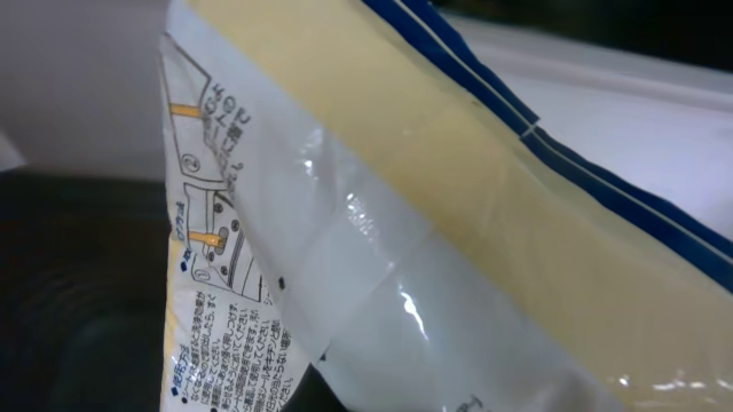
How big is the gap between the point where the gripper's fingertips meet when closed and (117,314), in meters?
0.545

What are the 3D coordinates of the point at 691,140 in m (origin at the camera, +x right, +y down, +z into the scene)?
(0.497, -0.102, 0.566)

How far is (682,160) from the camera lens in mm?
606

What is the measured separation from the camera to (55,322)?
45.8 centimetres

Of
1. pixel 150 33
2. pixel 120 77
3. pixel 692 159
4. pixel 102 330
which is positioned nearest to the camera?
pixel 150 33

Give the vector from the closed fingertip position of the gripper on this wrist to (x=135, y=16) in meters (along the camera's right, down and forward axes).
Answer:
(-0.248, -0.237, 0.299)

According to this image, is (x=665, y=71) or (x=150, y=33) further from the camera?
(x=665, y=71)

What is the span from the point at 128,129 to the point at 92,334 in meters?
0.279

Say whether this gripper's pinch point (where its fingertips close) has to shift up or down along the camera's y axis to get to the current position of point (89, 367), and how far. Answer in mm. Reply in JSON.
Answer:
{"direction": "down", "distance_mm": 169}

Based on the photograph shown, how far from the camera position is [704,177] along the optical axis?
0.644 metres

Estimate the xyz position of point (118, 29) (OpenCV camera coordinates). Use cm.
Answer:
(-27.4, -19.4, 40.3)

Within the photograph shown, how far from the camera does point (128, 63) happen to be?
17.20 inches

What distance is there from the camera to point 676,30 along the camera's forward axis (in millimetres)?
494

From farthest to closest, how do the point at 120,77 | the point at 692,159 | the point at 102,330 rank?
the point at 692,159
the point at 102,330
the point at 120,77

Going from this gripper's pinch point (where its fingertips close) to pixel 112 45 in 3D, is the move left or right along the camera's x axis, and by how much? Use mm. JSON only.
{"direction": "left", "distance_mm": 290}

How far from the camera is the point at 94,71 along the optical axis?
443 mm

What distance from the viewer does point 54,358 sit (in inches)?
17.91

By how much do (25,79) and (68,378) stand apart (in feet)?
1.207

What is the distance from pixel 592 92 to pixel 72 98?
67.9cm

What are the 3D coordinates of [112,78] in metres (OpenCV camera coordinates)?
(-0.314, -0.157, 0.451)

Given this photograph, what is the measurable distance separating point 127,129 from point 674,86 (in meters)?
0.747

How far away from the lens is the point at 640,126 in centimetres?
54.1

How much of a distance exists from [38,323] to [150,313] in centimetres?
11.8

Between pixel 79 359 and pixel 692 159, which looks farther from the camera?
pixel 692 159

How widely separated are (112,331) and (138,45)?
14.45 inches

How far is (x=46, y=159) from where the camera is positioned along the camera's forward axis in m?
0.557
